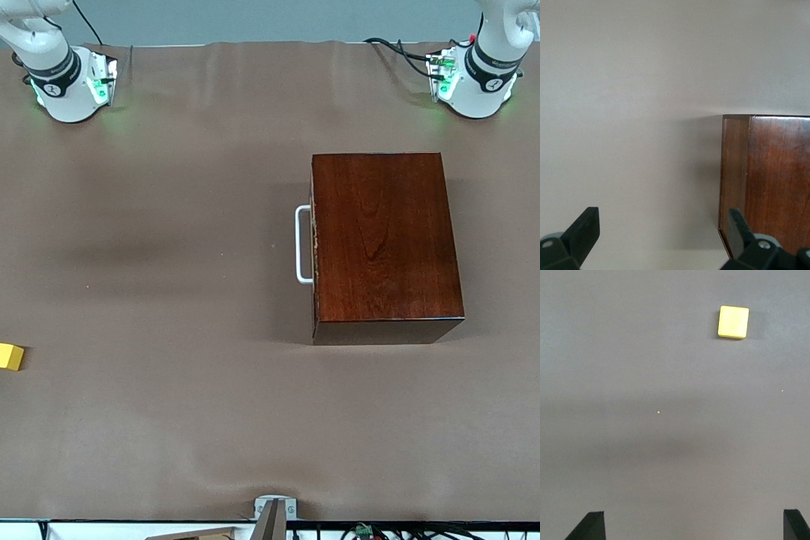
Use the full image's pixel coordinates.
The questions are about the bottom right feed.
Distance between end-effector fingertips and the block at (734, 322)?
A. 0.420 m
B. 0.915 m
A
